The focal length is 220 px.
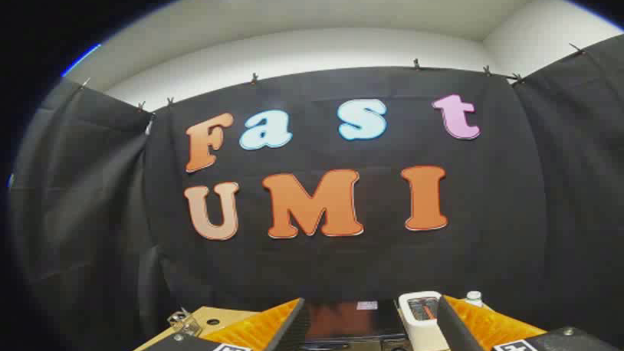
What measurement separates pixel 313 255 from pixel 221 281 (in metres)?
0.586

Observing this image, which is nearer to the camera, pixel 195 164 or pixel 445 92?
pixel 445 92

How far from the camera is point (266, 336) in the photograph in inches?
3.33

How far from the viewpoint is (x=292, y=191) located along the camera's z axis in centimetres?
93.0

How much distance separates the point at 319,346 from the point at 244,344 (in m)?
0.347

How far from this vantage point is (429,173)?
29.82 inches

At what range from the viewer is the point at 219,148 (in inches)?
40.75

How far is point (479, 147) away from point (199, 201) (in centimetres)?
141.9

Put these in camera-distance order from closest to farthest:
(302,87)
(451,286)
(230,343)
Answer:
(230,343), (451,286), (302,87)

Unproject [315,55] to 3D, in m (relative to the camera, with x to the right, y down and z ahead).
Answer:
(-0.017, -0.667, 0.975)

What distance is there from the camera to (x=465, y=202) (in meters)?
0.689

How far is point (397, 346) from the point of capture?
0.279 metres

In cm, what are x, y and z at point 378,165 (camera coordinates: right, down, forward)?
(26.0, -4.2, 83.3)

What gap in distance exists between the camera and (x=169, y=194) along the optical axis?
3.296ft

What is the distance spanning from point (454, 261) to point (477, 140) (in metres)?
0.552

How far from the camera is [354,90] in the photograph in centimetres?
90.9

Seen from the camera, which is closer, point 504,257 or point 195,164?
point 504,257

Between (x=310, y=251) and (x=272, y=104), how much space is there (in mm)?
727

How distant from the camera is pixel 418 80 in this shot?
82.9cm

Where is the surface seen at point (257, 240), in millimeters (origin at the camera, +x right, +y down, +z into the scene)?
(-264, 291, 955)

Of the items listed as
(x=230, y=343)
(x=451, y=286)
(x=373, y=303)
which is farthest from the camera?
(x=451, y=286)

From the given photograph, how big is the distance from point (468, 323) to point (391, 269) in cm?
78.0

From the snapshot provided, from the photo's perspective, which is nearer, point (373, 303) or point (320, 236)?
point (373, 303)
